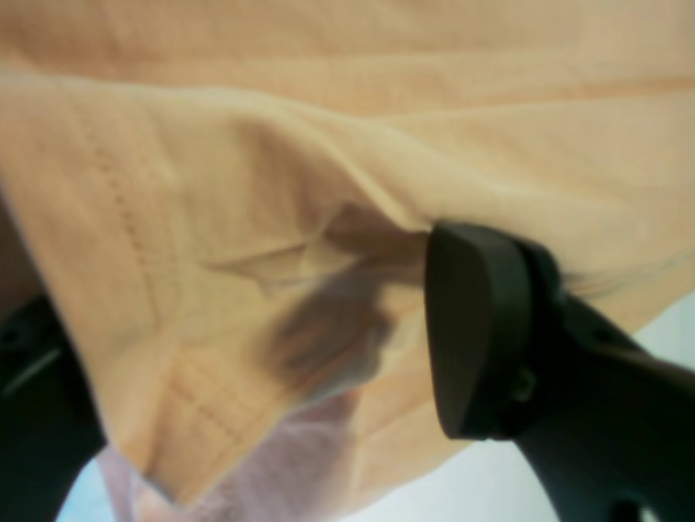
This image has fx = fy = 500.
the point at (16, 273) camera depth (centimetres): 8.5
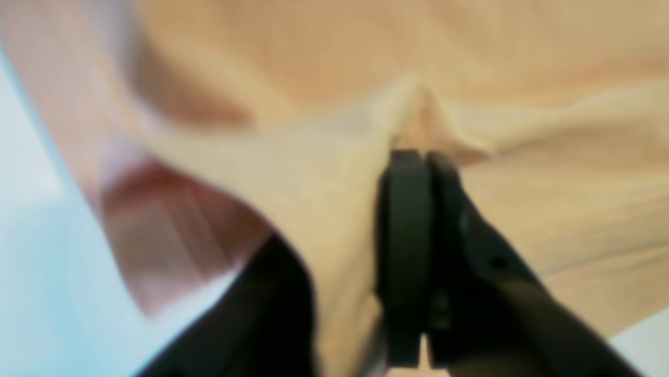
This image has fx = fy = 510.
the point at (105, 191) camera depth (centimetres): 14.6
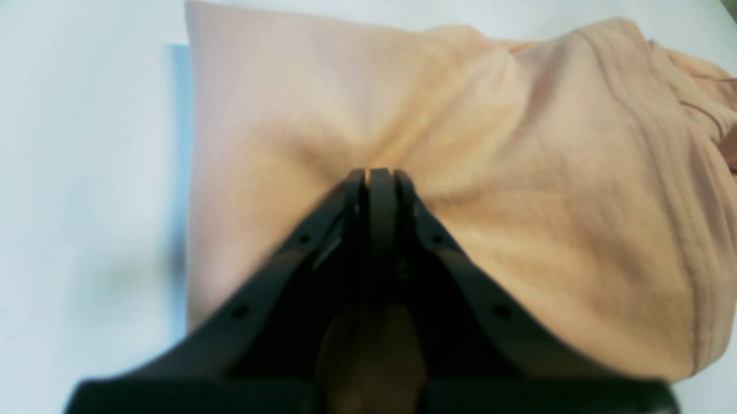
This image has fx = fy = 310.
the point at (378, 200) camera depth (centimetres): 9.4
